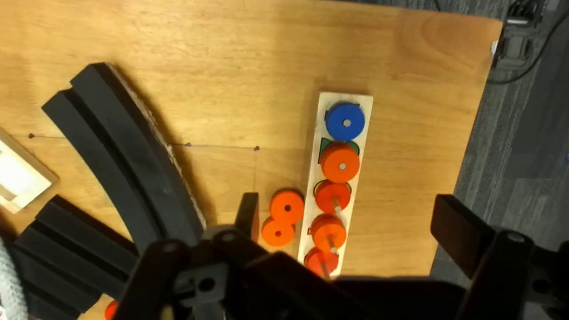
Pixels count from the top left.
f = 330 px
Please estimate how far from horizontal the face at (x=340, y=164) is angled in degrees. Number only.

2

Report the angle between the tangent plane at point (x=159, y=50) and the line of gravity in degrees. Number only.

90

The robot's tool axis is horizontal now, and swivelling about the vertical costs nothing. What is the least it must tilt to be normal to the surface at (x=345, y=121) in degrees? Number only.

86

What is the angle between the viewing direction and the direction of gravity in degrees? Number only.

21

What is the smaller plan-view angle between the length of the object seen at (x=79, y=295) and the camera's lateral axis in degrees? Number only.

47

